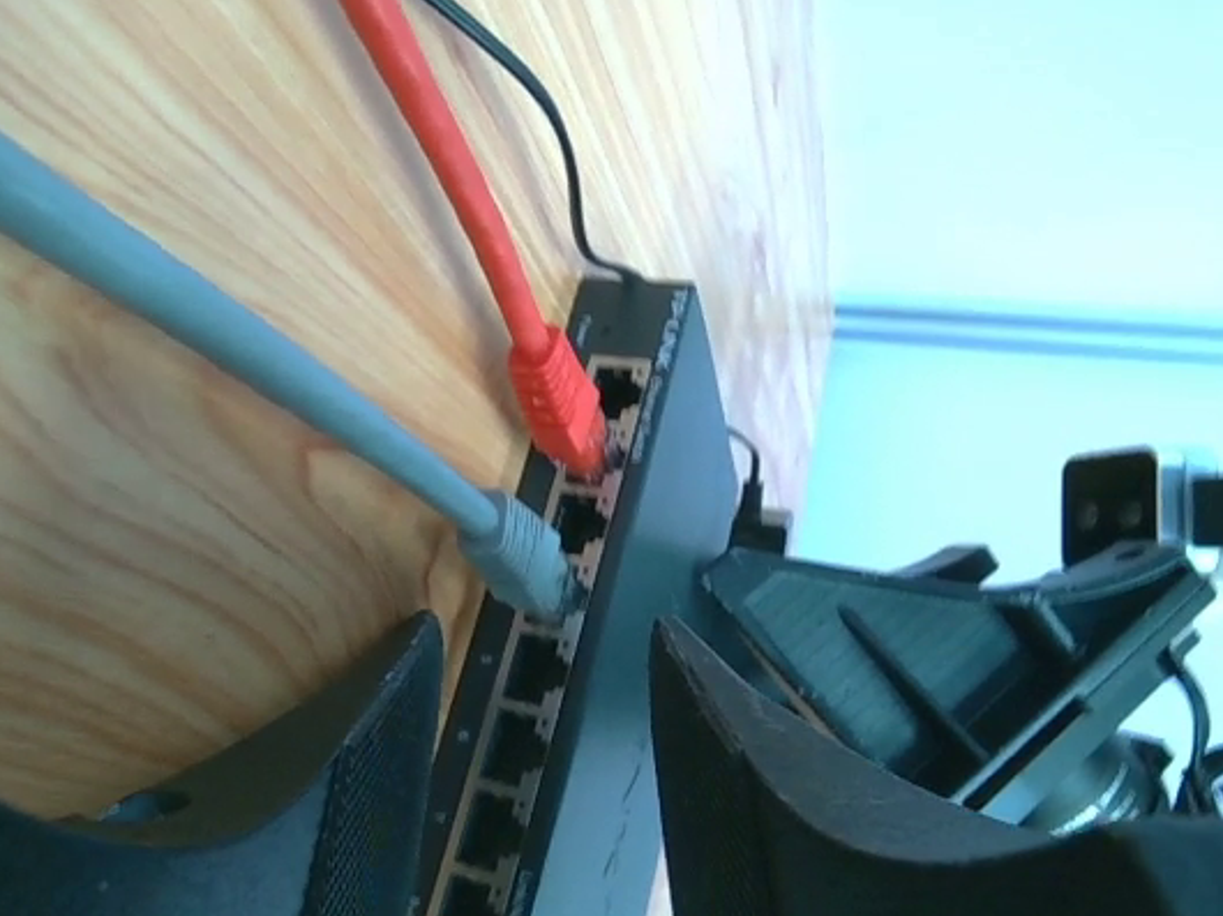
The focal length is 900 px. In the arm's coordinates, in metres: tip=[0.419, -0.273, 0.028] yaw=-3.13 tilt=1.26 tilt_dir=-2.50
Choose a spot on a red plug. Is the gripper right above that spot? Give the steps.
Red plug: pixel (554, 398)
Going straight down, the gripper lands at: (436, 630)
Gap right in the picture ≈ 0.015 m
Gap up in the picture ≈ 0.039 m
Picture right, in the arm's axes = (cos(yaw), sin(yaw)) = (cos(-3.13), sin(-3.13)) = (-1.000, -0.012)
Picture up, in the arm's axes = (-sin(yaw), cos(yaw)) = (0.012, -1.000)
Move = gap right × picture right + gap up × picture up = 0.015 × (-1.000, -0.012) + 0.039 × (0.012, -1.000) = (-0.015, -0.039) m
New position = tip + move = (0.419, -0.273) + (-0.015, -0.039) = (0.404, -0.312) m
Length of the move = √((-0.015)² + (-0.039)²) = 0.042 m
Lined up (within 0.02 m)? 0.042 ≥ 0.02, so no
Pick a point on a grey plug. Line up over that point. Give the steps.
Grey plug: pixel (524, 550)
Going straight down, the gripper lands at: (436, 630)
Gap right in the picture ≈ -0.001 m
Gap up in the picture ≈ 0.017 m
Picture right, in the arm's axes = (cos(yaw), sin(yaw)) = (cos(-3.13), sin(-3.13)) = (-1.000, -0.012)
Picture up, in the arm's axes = (-sin(yaw), cos(yaw)) = (0.012, -1.000)
Move = gap right × picture right + gap up × picture up = -0.001 × (-1.000, -0.012) + 0.017 × (0.012, -1.000) = (0.001, -0.017) m
New position = tip + move = (0.419, -0.273) + (0.001, -0.017) = (0.420, -0.290) m
Length of the move = √(0.001² + (-0.017)²) = 0.017 m
Lined up before moving (within 0.02 m)? 0.017 < 0.02, so yes
